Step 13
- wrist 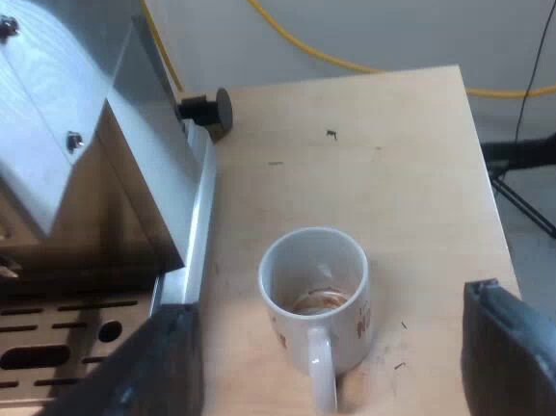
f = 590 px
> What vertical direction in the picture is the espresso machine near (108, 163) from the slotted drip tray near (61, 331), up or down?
Up.
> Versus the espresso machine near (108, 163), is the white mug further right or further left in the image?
Right.
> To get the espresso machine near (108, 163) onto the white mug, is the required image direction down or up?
Down.
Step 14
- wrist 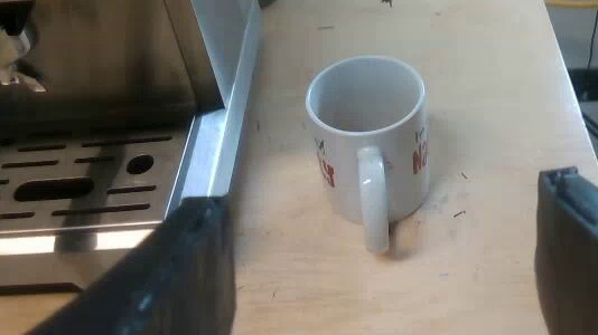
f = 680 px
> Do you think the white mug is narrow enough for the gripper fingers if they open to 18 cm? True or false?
True.
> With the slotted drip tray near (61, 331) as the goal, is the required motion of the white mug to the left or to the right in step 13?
Left.
